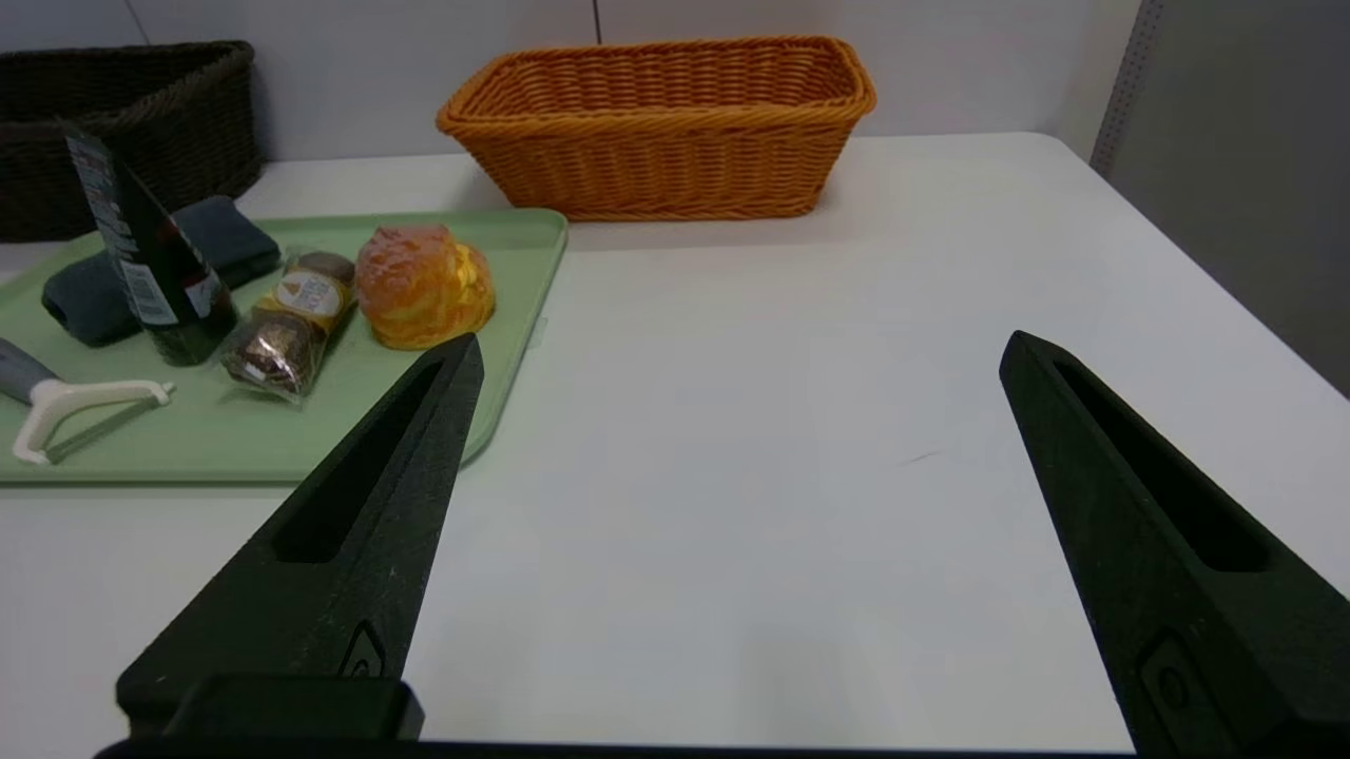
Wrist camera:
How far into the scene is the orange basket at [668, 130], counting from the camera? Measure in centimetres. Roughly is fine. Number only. 43
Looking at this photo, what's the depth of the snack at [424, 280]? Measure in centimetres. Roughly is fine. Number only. 36
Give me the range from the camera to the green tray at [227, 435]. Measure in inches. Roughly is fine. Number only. 13
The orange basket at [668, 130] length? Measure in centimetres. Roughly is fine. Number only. 25
